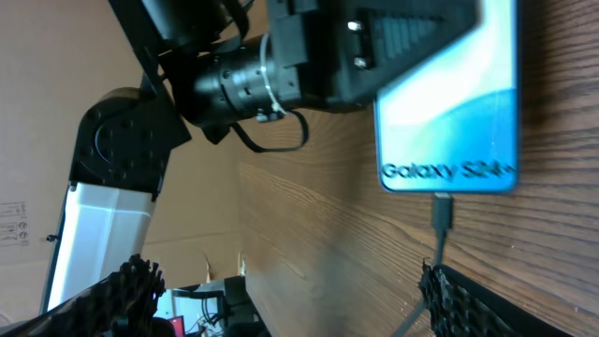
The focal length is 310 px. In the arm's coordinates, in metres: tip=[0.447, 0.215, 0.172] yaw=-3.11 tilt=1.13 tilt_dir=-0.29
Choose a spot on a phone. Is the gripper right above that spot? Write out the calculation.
Phone: at (447, 107)
Spot straight below the gripper: (582, 209)
Gap right in the picture ≈ -0.042 m
Gap up in the picture ≈ 0.058 m
Picture right, in the arm's axes = (cos(yaw), sin(yaw)) = (cos(-3.11), sin(-3.11)) = (-1.000, -0.032)
Picture up, in the arm's axes = (-sin(yaw), cos(yaw)) = (0.032, -1.000)
Move = gap right · picture right + gap up · picture up = -0.042 · (-1.000, -0.032) + 0.058 · (0.032, -1.000) = (0.044, -0.057) m
Goal = tip + move = (0.447, 0.215) + (0.044, -0.057) = (0.491, 0.158) m
Distance to move = √(0.044² + (-0.057)²) = 0.072 m
Lined up (within 0.02 m)? 0.072 ≥ 0.02, so no
